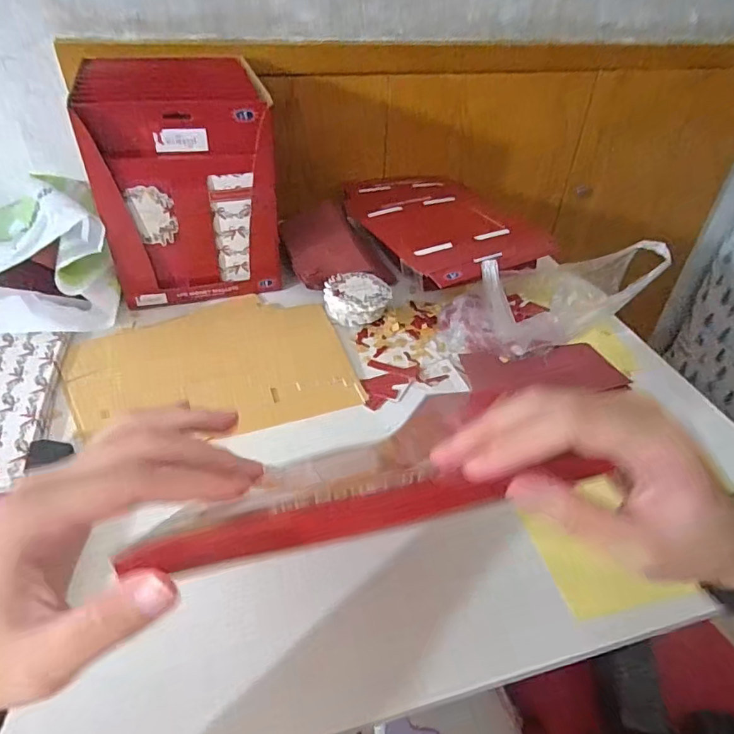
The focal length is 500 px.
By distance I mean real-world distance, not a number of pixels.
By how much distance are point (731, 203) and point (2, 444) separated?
5.030 ft

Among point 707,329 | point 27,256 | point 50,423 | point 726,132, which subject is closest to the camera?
point 50,423

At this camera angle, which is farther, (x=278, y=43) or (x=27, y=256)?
(x=278, y=43)

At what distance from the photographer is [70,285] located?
0.57 metres

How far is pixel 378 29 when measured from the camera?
0.77 metres

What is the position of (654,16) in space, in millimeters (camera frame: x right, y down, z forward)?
(519, -632, 903)

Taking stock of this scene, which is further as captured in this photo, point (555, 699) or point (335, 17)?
point (335, 17)

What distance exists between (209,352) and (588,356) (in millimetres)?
470

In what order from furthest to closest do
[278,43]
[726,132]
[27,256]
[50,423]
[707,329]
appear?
[707,329] → [726,132] → [278,43] → [27,256] → [50,423]

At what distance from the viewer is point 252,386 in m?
0.56

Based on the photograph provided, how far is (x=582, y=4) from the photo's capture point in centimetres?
84.5

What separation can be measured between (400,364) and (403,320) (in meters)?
0.08

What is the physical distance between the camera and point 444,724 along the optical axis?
42.1 cm

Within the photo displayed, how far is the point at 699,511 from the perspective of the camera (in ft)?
0.61

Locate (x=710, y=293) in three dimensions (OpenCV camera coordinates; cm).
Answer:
(90.1, -19.3, 131.3)

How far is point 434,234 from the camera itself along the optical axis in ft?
2.38

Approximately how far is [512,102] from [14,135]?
80.4 cm

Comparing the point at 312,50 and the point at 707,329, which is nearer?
the point at 312,50

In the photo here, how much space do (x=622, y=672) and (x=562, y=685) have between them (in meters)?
0.07

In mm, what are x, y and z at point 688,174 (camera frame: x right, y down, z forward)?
(758, -453, 1182)

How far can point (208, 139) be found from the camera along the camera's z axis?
0.56 metres

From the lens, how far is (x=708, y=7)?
93.2 centimetres

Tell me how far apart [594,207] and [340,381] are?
818mm
